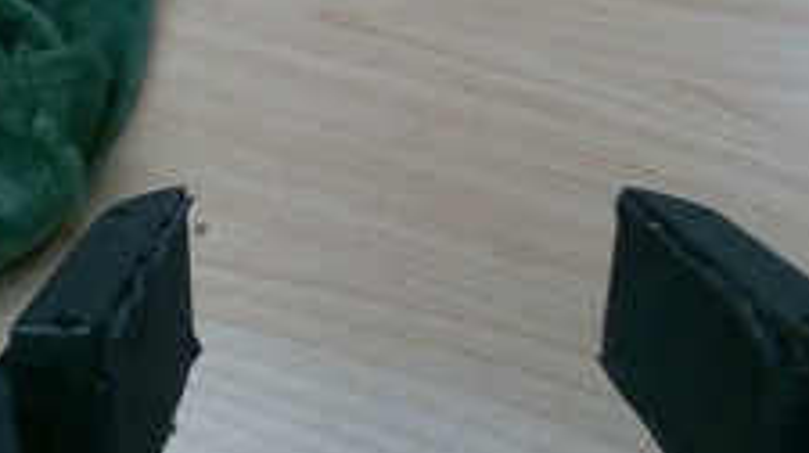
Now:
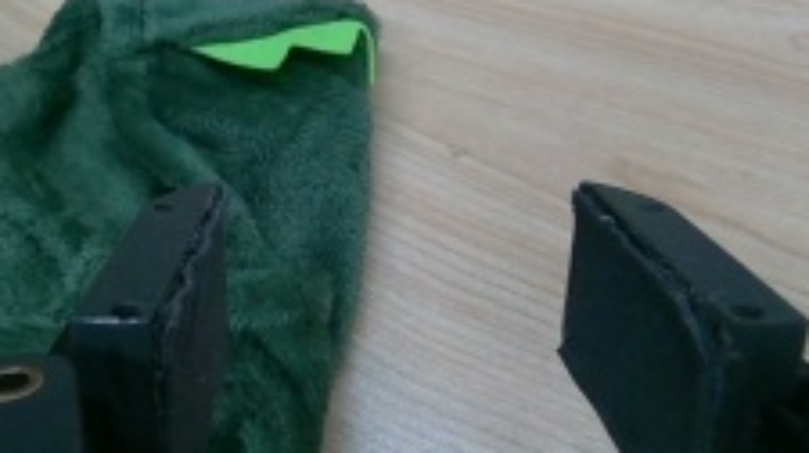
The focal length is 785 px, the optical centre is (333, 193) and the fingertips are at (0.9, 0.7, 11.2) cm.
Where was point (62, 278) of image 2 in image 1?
out of view
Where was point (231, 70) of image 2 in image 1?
out of view
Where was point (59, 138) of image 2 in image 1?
out of view
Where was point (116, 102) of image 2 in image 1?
out of view
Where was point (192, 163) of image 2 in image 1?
[17, 1]
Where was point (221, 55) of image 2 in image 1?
out of view
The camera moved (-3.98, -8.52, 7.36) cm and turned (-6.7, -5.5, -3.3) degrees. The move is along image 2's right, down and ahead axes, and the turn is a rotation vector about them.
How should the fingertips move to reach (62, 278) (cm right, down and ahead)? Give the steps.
Match in image 1: out of view, so can't triangulate
Depth by eye ≈ 16.0 cm
Right of the camera = (x − centre x) × depth ÷ focal length = (62 − 333) × 16.0 ÷ 785 = -5.5 cm
Down from the camera = (y − centre y) × depth ÷ focal length = (278 − 193) × 16.0 ÷ 785 = 1.7 cm
From the fingertips = (right, down, depth) − fingertips = (-5.5, 1.7, 16.0) − (0.9, 0.7, 11.2) = (-6.4, 1.0, 4.8) cm
Between the fingers? no
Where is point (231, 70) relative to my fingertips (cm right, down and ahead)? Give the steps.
Match in image 1: out of view, so can't triangulate
Depth by eye ≈ 18.1 cm
Right of the camera = (x − centre x) × depth ÷ focal length = (231 − 333) × 18.1 ÷ 785 = -2.4 cm
Down from the camera = (y − centre y) × depth ÷ focal length = (70 − 193) × 18.1 ÷ 785 = -2.8 cm
From the fingertips = (right, down, depth) − fingertips = (-2.4, -2.8, 18.1) − (0.9, 0.7, 11.2) = (-3.3, -3.5, 6.9) cm
Between the fingers? no
